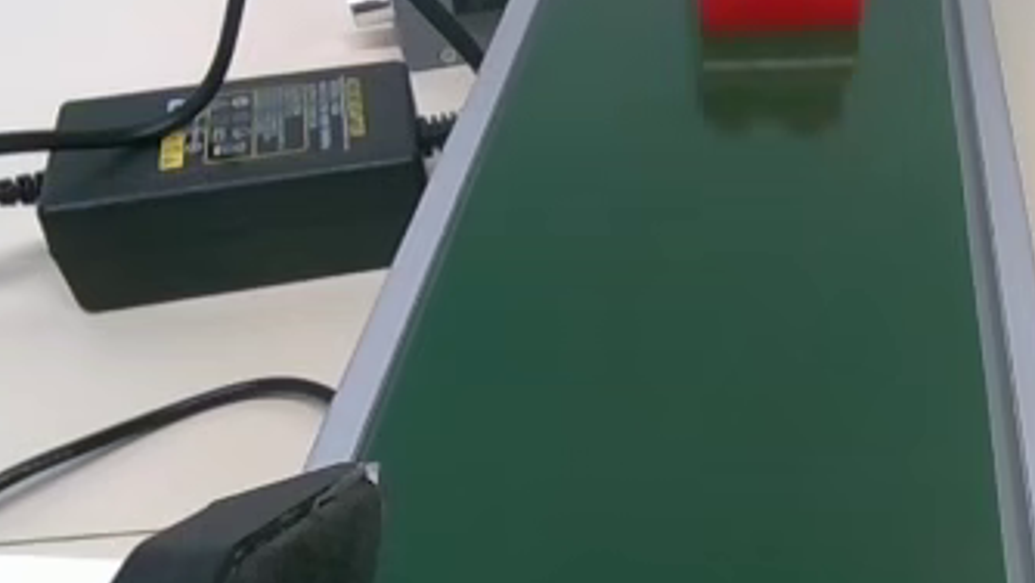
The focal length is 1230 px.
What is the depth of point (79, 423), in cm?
27.8
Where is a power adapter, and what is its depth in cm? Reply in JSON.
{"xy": [292, 181], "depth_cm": 29.4}
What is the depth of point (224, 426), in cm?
27.5
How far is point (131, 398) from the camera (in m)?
0.284
